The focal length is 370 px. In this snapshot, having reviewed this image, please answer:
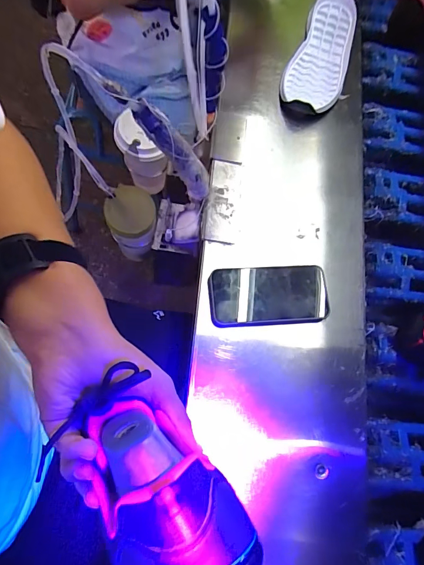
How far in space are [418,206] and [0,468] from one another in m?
0.737

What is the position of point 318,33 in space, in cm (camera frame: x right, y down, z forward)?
(19.2, -44.2, 71.1)

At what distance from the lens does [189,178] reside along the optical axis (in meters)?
0.521

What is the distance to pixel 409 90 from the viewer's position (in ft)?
2.558

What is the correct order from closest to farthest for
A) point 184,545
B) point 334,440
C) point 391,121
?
point 184,545
point 334,440
point 391,121

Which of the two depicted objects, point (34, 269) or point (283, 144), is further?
point (283, 144)

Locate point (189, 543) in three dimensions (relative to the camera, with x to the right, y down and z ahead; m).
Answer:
(-0.010, 0.120, 0.156)

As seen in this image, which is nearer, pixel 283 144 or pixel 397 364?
pixel 397 364

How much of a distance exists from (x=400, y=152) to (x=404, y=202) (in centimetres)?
11.7

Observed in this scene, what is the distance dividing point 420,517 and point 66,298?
55.9 centimetres

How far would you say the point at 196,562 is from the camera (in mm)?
156

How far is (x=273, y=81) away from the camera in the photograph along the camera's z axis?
0.648 metres

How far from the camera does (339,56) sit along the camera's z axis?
69.9 cm

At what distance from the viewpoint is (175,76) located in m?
0.769

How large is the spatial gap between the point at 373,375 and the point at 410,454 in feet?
0.401

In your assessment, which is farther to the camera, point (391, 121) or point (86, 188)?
point (86, 188)

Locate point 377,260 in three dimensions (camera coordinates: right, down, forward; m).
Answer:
(0.276, -0.034, 0.615)

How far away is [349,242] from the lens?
0.569 metres

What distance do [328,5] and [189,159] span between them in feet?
1.601

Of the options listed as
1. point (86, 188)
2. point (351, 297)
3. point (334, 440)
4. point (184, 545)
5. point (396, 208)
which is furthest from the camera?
point (86, 188)

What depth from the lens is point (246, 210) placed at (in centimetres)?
56.4

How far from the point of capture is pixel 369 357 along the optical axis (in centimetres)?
54.7

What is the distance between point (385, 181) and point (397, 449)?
45.2 centimetres
